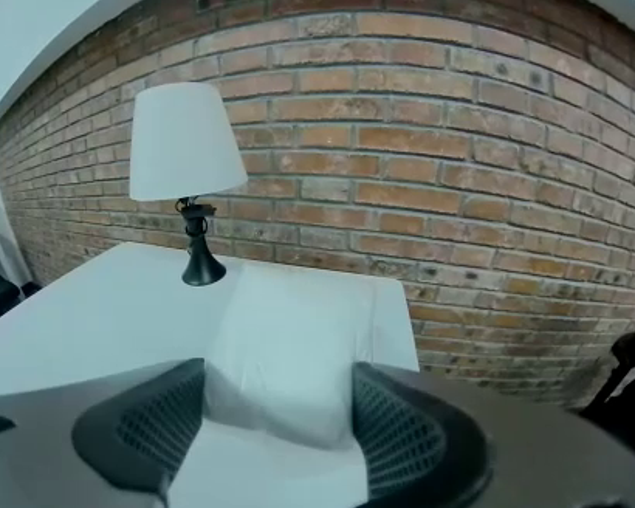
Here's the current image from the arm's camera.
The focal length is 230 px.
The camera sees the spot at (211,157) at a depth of 11.9 in.
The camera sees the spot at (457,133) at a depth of 16.4 in.
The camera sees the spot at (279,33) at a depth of 14.6 in.
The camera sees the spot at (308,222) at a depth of 21.8 in.
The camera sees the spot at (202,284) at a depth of 17.0 in.
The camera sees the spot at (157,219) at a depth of 24.7 in.
